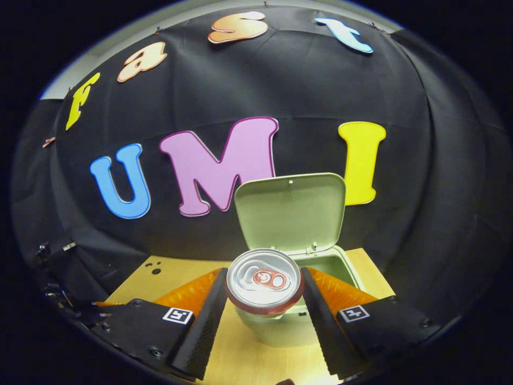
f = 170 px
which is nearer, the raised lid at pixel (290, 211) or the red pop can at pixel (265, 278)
The red pop can.
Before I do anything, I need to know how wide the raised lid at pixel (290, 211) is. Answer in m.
Around 0.193 metres.
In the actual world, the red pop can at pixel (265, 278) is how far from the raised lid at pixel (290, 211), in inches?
Around 7.5 inches.
